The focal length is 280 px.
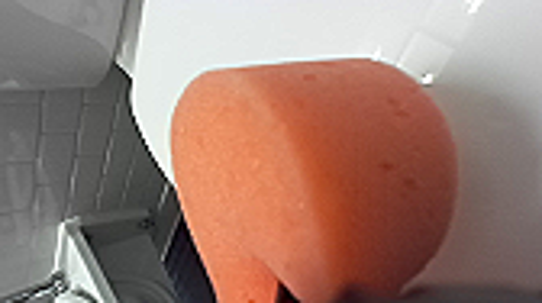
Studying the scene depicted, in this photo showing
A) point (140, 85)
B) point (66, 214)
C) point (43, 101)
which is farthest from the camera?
point (66, 214)

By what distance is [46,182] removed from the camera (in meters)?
0.725

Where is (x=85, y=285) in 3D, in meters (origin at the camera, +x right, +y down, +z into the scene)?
(-0.481, 0.356, 0.758)

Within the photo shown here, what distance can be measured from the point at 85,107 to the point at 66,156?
144 millimetres

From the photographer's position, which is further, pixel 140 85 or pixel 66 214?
pixel 66 214

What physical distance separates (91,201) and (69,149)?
0.213 m

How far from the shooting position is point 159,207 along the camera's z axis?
3.605 ft

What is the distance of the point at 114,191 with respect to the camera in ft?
2.951

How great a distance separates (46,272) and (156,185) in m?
0.423

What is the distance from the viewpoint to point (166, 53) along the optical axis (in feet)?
1.124

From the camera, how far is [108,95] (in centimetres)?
70.7

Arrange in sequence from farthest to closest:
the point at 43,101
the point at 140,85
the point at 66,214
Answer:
the point at 66,214 → the point at 43,101 → the point at 140,85

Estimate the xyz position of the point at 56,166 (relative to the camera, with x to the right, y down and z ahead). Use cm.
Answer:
(-53.2, 3.1, 72.0)

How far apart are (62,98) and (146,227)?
585 mm

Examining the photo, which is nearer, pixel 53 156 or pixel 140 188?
pixel 53 156

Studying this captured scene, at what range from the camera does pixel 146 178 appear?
966 mm

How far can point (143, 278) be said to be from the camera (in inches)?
36.88

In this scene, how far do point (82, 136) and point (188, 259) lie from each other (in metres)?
0.698

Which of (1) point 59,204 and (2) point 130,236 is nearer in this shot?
(1) point 59,204

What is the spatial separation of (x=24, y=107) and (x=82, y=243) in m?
0.413

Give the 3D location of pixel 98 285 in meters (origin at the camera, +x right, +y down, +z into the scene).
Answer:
(-0.429, 0.342, 0.729)

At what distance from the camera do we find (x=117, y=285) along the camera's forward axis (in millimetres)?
876

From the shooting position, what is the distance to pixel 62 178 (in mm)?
753
